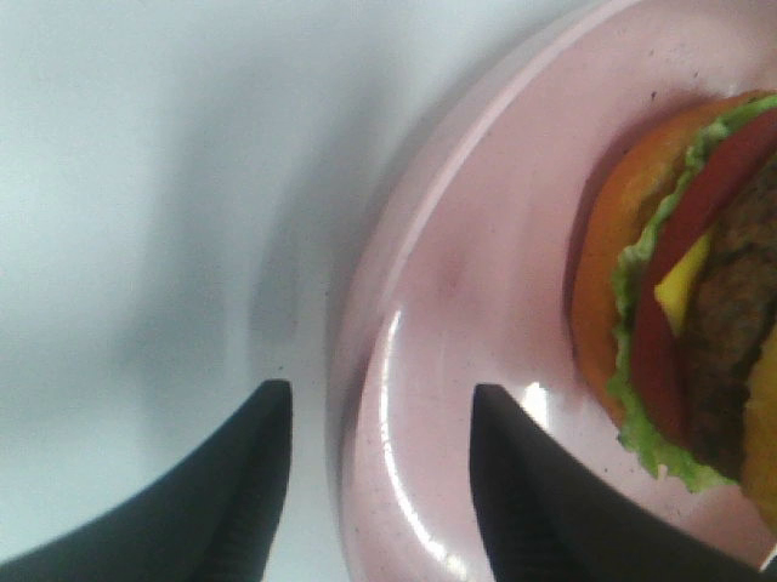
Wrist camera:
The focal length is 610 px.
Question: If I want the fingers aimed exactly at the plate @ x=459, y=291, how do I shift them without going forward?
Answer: 19 mm right; 12 mm up

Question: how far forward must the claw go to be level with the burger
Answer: about 28 mm

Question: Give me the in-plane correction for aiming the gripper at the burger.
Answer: 67 mm right; 18 mm up

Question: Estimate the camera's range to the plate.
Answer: about 154 mm

